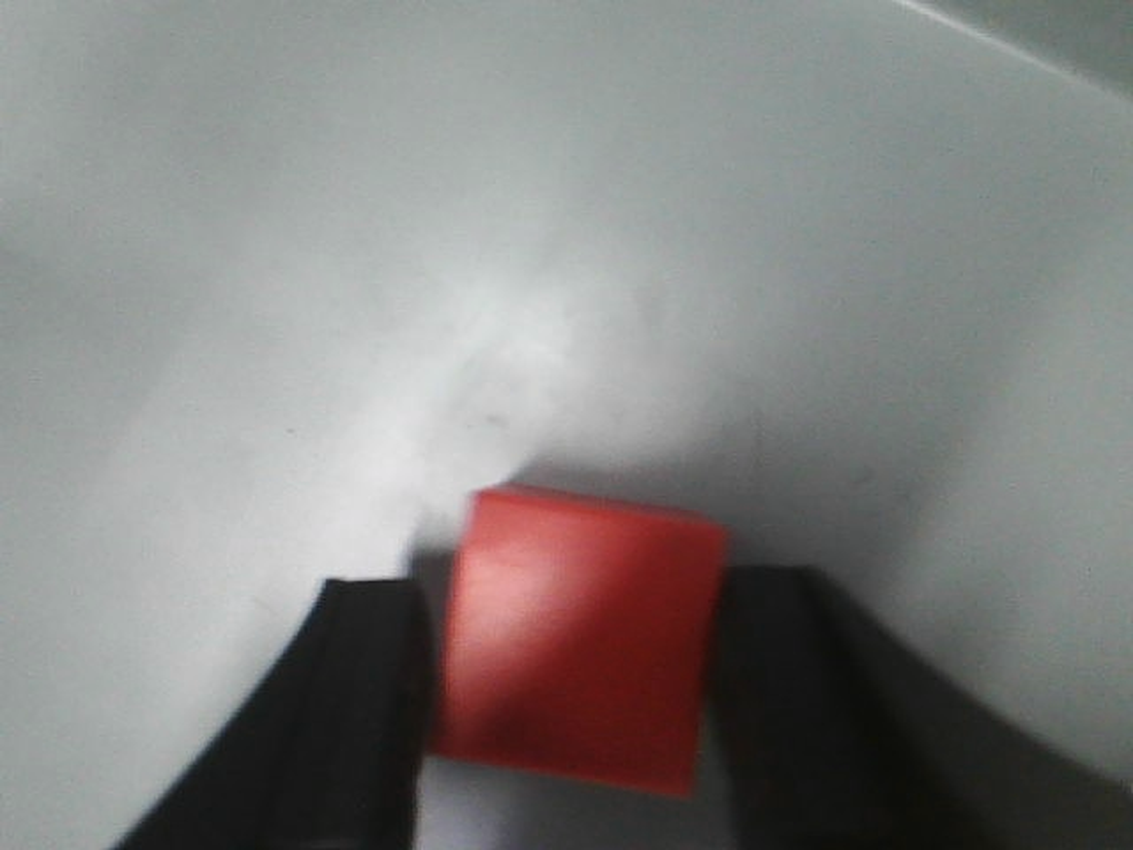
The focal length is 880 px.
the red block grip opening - 3.2 cm
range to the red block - 11.0 cm
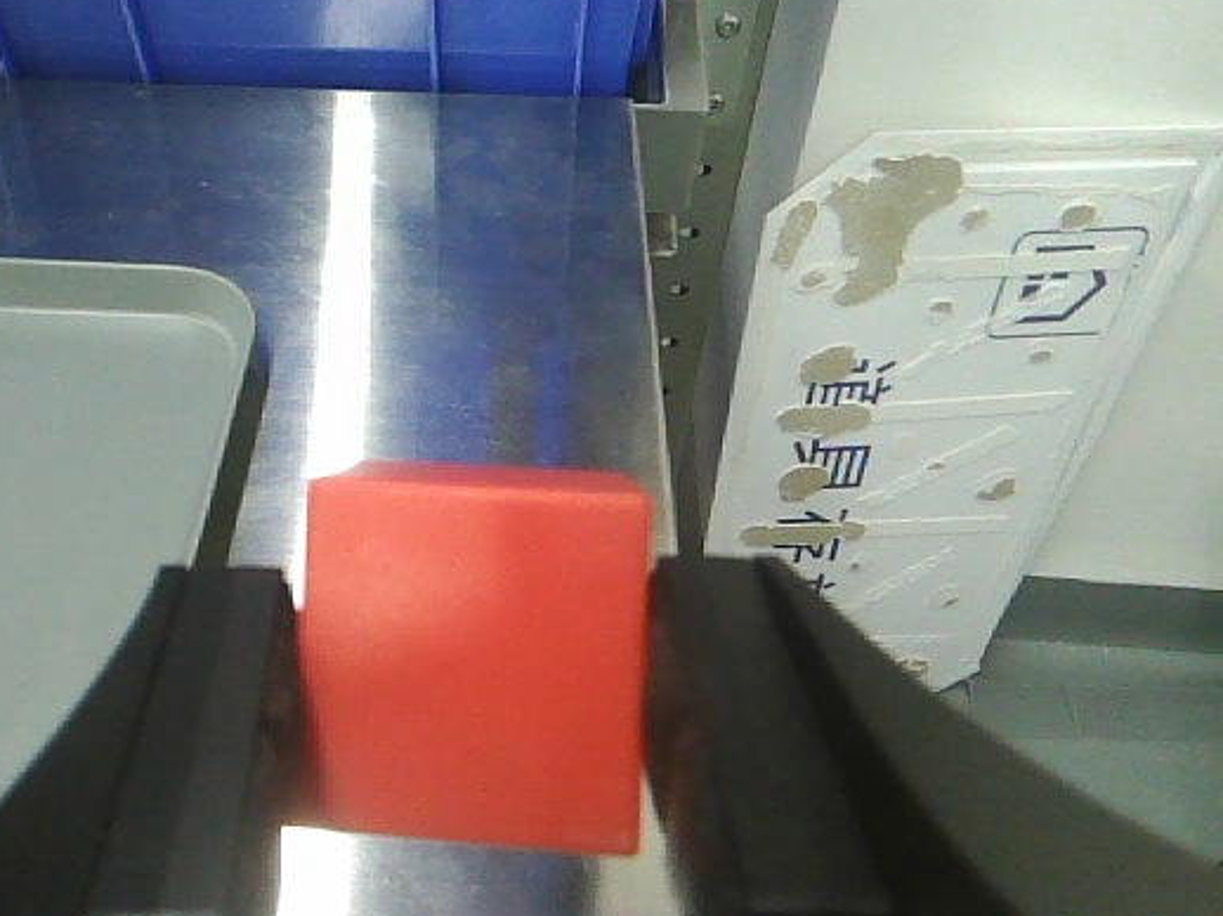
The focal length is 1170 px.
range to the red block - 10.9 cm
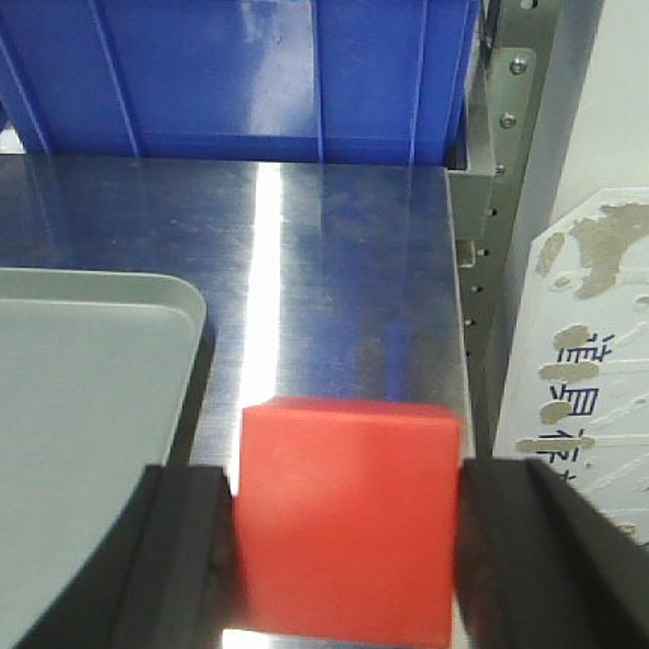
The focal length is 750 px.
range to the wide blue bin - 50.2 cm
